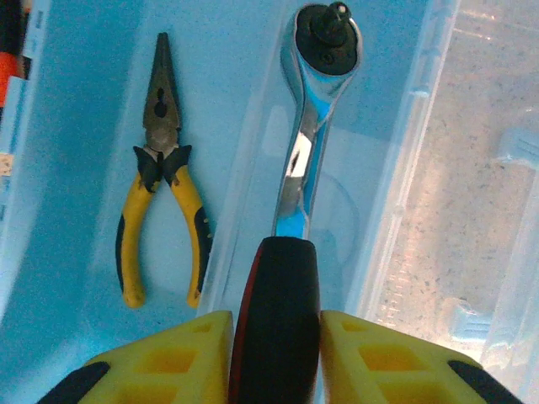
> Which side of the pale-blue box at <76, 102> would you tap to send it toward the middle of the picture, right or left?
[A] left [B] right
A
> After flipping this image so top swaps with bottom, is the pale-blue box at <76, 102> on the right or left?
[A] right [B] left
B
